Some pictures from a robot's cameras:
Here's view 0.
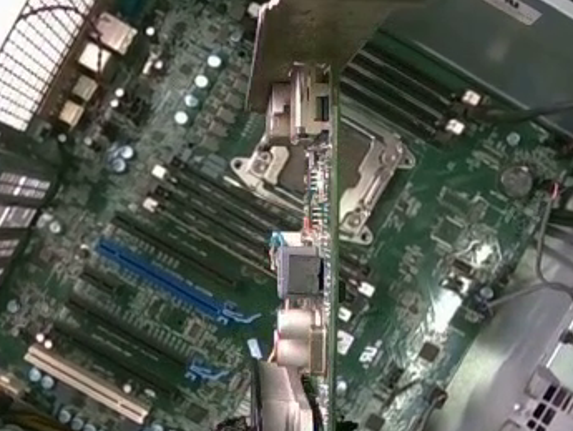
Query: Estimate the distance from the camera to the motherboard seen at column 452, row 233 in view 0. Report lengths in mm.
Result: 430 millimeters
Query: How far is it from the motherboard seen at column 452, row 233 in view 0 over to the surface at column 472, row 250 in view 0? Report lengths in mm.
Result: 17 millimeters
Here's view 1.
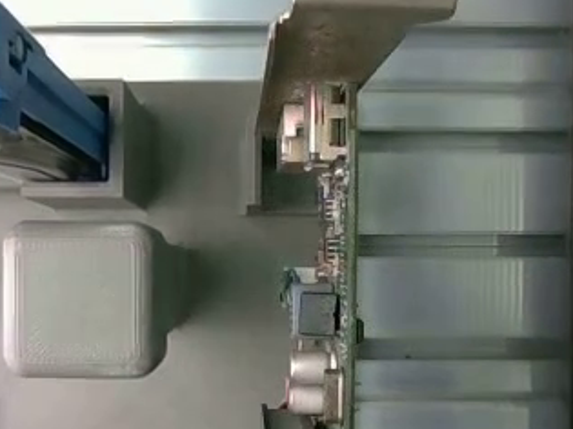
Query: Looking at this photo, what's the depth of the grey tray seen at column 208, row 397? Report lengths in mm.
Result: 266 millimeters
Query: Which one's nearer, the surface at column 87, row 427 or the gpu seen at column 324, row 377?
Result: The gpu seen at column 324, row 377
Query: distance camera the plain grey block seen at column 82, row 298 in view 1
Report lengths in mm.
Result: 127 millimeters
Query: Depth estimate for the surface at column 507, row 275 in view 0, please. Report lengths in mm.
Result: 432 millimeters
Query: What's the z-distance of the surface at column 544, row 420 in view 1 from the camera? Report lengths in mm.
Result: 273 millimeters
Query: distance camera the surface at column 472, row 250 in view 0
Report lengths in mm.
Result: 431 millimeters
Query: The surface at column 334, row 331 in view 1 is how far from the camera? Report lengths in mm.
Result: 143 millimeters
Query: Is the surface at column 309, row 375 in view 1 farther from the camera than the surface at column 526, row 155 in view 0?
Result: Nope
